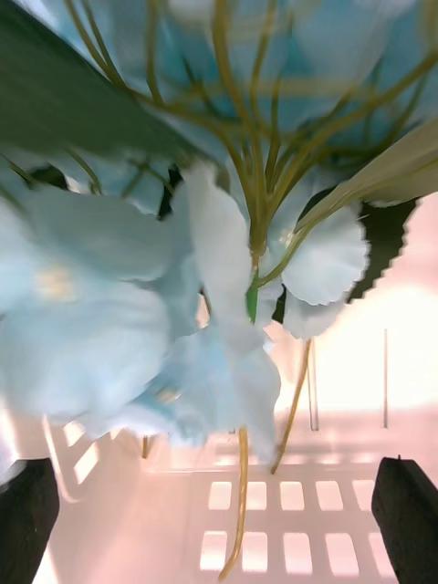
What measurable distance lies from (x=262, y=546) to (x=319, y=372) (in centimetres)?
11.1

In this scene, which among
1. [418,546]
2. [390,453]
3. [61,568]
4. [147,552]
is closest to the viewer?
[418,546]

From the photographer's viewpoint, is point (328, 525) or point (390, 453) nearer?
point (328, 525)

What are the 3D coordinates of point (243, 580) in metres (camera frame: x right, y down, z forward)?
(0.015, 0.161, 0.197)

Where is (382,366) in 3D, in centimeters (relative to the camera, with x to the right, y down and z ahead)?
(11.0, 4.9, 23.6)

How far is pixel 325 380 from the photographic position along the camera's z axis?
0.243m

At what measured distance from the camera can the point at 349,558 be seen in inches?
7.89

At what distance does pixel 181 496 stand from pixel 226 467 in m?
0.038

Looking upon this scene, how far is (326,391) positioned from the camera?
0.245 meters

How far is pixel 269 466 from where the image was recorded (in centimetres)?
26.2

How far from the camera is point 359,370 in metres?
0.239

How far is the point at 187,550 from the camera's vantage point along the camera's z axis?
0.711 ft

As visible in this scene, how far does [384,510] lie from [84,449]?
17.1 cm

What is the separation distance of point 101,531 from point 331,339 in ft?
0.622

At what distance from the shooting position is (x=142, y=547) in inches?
8.73

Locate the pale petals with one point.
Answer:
[138,301]

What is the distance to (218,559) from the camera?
0.210 metres
